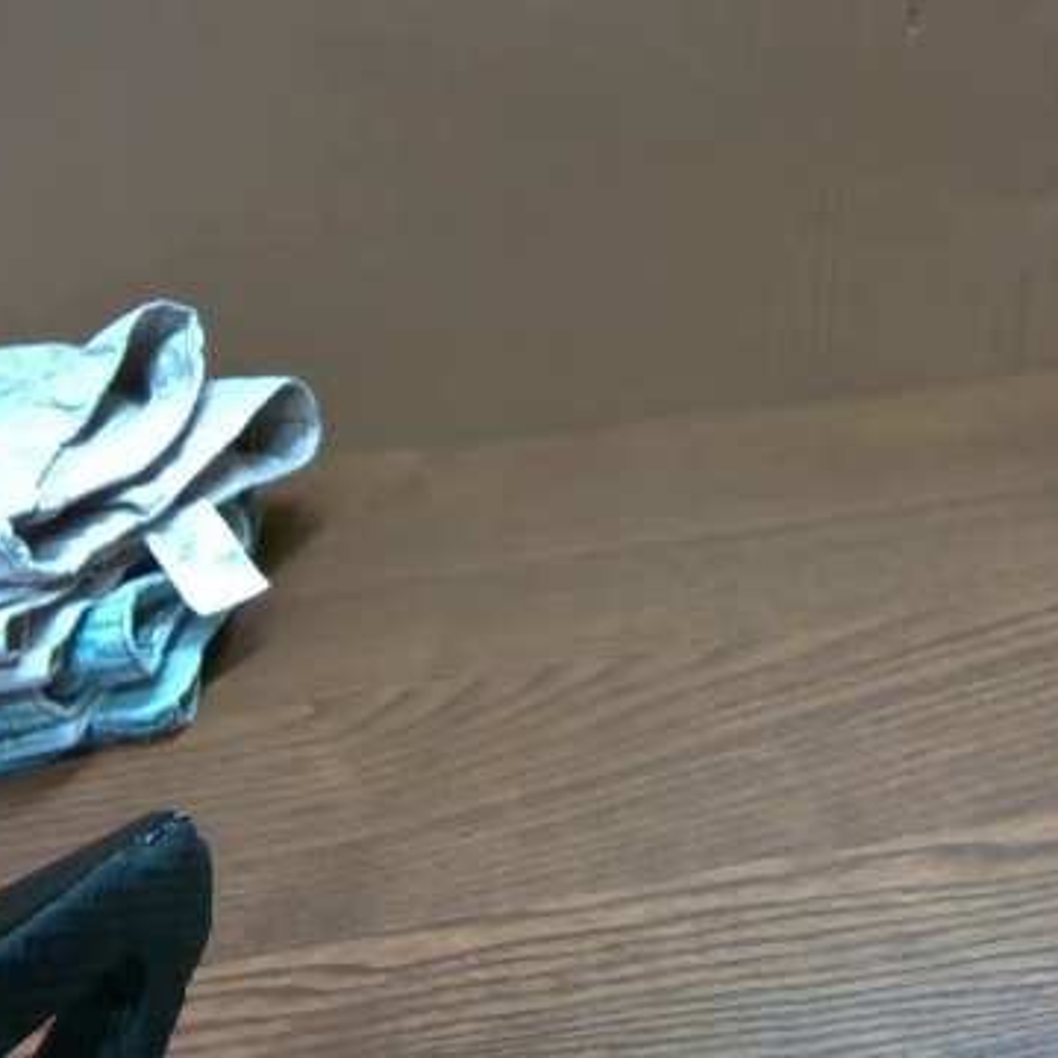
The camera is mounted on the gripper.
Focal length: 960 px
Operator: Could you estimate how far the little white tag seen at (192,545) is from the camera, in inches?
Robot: 15.7 inches.
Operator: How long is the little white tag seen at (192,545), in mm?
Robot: 45 millimeters.
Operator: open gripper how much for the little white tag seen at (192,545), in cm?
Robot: 3.1 centimeters.
